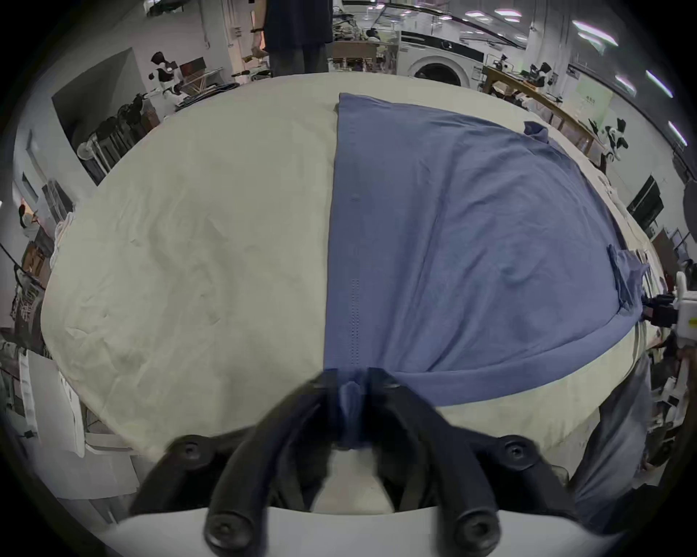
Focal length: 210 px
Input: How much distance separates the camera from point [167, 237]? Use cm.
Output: 15.5 centimeters
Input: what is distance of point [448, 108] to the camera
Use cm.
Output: 32.0 centimeters
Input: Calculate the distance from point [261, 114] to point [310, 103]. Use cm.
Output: 9.1 centimeters
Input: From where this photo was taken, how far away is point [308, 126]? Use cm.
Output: 23.8 centimeters
